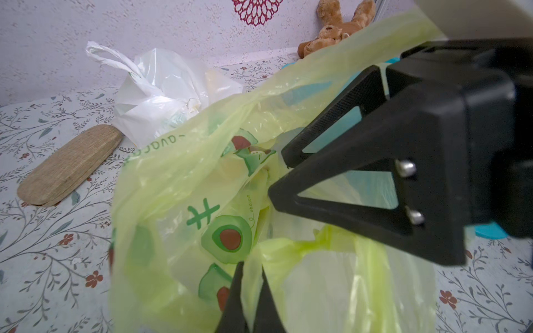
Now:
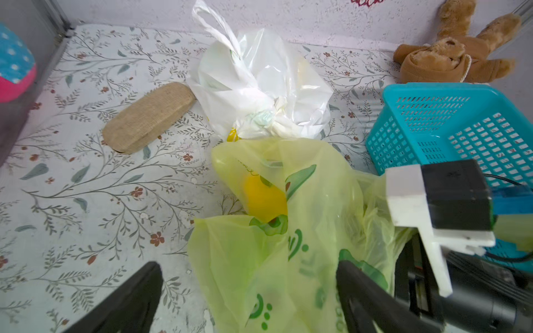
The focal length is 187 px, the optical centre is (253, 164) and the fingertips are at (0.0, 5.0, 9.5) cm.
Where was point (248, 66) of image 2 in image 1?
[151, 82]
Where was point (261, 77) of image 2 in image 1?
[166, 87]
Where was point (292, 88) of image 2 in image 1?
[202, 90]
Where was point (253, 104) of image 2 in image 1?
[163, 110]
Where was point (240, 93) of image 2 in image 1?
[147, 104]
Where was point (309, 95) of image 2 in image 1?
[224, 94]
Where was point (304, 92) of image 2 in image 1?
[219, 93]
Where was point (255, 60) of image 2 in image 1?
[156, 75]
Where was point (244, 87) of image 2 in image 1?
[150, 98]
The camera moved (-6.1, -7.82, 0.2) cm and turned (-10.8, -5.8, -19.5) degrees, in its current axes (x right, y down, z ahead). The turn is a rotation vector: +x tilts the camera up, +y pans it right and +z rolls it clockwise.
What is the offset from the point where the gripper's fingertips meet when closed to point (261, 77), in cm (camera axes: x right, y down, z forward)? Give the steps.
Same point in image 1: (166, 87)
Lens distortion: small
Without the rotation = (166, 87) rotated by (10.8, 5.8, 19.5) degrees = (218, 21)
Shift in y = 21 − 77 = -56 px
Pixels from centre = 21 − 164 = -143 px
Depth = (focal length × move down − pixels from centre × move ahead) / shift = (187 × (-7.82) − (-143) × 0.2) / (-56) = (-1462.34 − (-28.6)) / (-56) = -1433.74 / (-56) = 25.6 cm
Right of the camera ≈ 1.1 cm
Down from the camera ≈ -11.2 cm
From the fingertips = (right, down, depth) − fingertips = (1.1, -11.2, 25.6) − (0.0, 5.0, 9.5) = (1.1, -16.2, 16.1) cm
Between the fingers? no
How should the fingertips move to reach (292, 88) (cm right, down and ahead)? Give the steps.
Same point in image 1: (202, 90)
Lens distortion: small
Without the rotation = (202, 90) rotated by (10.8, 5.8, 19.5) degrees = (253, 36)
Shift in y = 36 − 88 = -52 px
Pixels from centre = 36 − 164 = -128 px
Depth = (focal length × move down − pixels from centre × move ahead) / shift = (187 × (-7.82) − (-128) × 0.2) / (-52) = (-1462.34 − (-25.6)) / (-52) = -1436.74 / (-52) = 27.6 cm
Right of the camera ≈ 5.8 cm
Down from the camera ≈ -10.6 cm
From the fingertips = (right, down, depth) − fingertips = (5.8, -10.6, 27.6) − (0.0, 5.0, 9.5) = (5.8, -15.6, 18.1) cm
Between the fingers? no
